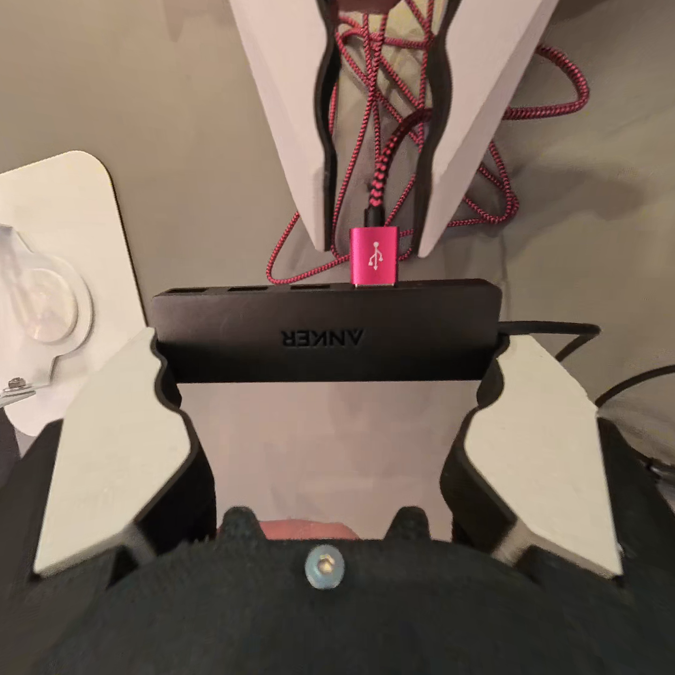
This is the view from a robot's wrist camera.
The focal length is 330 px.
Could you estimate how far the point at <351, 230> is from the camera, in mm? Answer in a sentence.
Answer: From the viewpoint of this photo, the point at <351, 230> is 95 mm away.
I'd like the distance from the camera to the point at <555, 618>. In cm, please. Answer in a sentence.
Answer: The point at <555, 618> sits 4.5 cm from the camera.
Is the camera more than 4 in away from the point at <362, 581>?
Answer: nope
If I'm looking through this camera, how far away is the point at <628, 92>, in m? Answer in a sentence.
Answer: The range from the camera to the point at <628, 92> is 0.199 m.
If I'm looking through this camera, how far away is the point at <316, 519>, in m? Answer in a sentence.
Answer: The point at <316, 519> has a depth from the camera of 0.270 m.
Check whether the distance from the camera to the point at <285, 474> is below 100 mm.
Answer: nope
